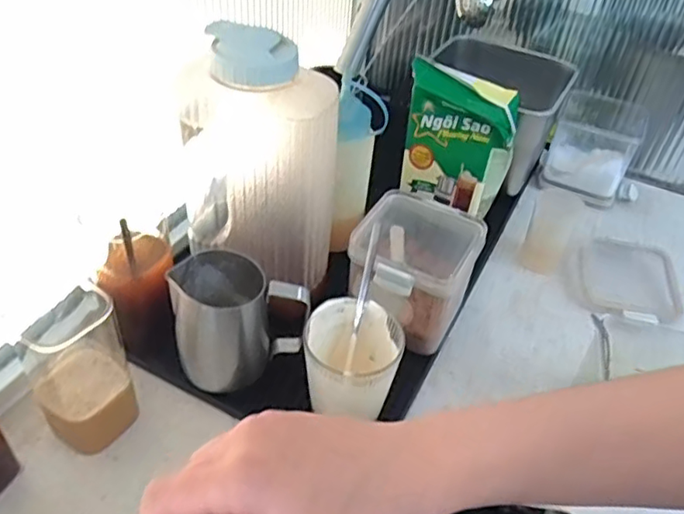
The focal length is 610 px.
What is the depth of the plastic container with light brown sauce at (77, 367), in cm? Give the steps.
Endpoints: (57, 304), (108, 447)
Physical size ~ 11.9 cm
Apparent size = sqrt((108 - 57)**2 + (447 - 304)**2) = 152 px
Distance from the camera = focal length * physical size / apparent size = 610 * 11.9 / 152 = 47.8 cm
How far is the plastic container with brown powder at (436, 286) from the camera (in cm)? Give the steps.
Endpoints: (463, 212), (409, 350)
Physical size ~ 14.4 cm
Apparent size = sqrt((463 - 409)**2 + (350 - 212)**2) = 148 px
Distance from the camera = focal length * physical size / apparent size = 610 * 14.4 / 148 = 59.4 cm
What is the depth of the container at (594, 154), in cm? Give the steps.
Endpoints: (632, 103), (587, 202)
Physical size ~ 14.6 cm
Apparent size = sqrt((632 - 587)**2 + (202 - 103)**2) = 109 px
Distance from the camera = focal length * physical size / apparent size = 610 * 14.6 / 109 = 81.7 cm
